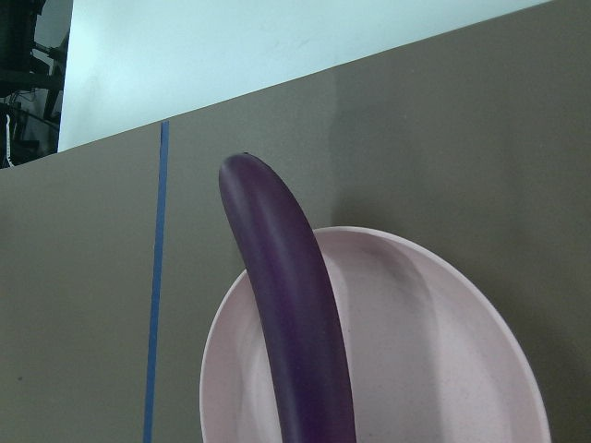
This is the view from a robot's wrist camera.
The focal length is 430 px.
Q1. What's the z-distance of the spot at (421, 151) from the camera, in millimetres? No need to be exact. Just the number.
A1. 251

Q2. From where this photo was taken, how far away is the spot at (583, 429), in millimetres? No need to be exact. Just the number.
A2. 192

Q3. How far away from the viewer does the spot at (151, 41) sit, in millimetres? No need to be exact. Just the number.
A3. 584

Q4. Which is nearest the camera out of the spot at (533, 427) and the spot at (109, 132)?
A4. spot at (533, 427)

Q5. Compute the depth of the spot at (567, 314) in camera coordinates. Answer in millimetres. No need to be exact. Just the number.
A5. 201

